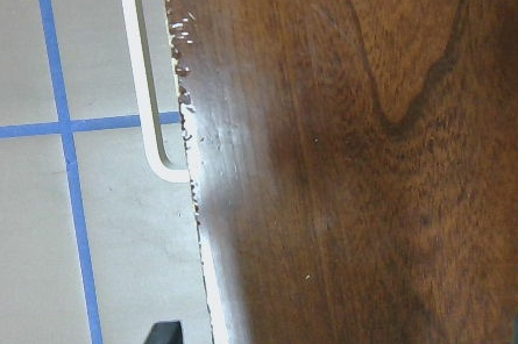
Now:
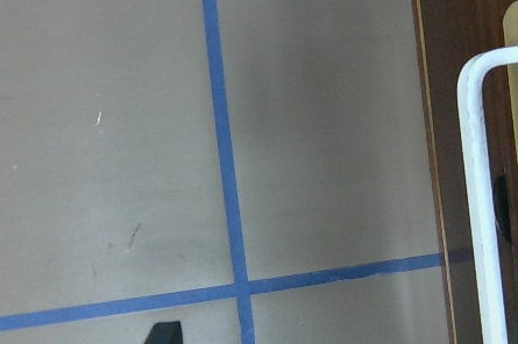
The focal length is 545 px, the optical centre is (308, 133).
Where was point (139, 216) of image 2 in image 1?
out of view
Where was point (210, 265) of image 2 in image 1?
[37, 105]
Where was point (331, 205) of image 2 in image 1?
hidden
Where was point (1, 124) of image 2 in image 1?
out of view
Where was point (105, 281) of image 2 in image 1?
out of view
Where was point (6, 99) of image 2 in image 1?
out of view
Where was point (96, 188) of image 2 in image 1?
out of view
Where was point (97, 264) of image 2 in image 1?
out of view
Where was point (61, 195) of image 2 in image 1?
out of view
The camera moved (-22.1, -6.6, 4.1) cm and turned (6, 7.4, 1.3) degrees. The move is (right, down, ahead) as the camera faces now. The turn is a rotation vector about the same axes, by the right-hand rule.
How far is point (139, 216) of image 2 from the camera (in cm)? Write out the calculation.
Same point in image 1: out of view, so can't triangulate
Estimated depth: about 38.6 cm
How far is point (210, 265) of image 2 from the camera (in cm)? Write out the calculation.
Same point in image 1: (37, 105)
Lens distortion: small
Without the rotation = (37, 105) rotated by (-6, -7.4, -1.3) degrees = (-58, 170)
Parallax in x = -58 - 210 = -268 px
Pixels from centre = -58 - 308 = -366 px
Depth = (focal length * move right - pixels from centre * move ahead) / parallax = (545 * (-22.1) - (-366) * 4.1) / (-268) = (-12044.5 - (-1500.6)) / (-268) = -10543.9 / (-268) = 39.3 cm
